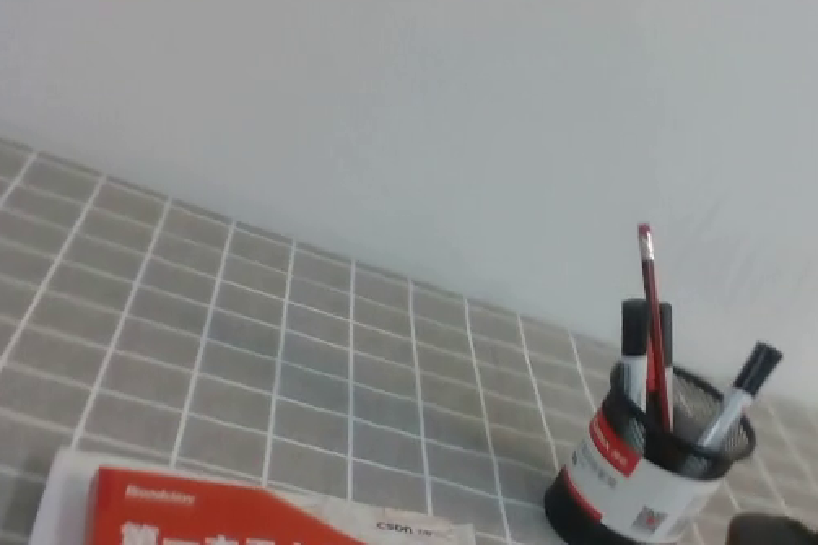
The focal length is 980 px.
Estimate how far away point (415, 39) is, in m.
0.67
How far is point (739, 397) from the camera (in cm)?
54.3
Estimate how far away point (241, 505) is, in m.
0.44
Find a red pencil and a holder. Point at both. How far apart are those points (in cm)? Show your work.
Red pencil: pixel (656, 324), depth ≈ 54.5 cm
Holder: pixel (644, 482), depth ≈ 53.6 cm
Difference in the image plane ≈ 8.7 cm
Depth difference = 54.5 − 53.6 = 0.9 cm
Straight-line distance = √(difference in the image plane² + depth difference²) = √(8.7² + 0.9²) = 8.7 cm
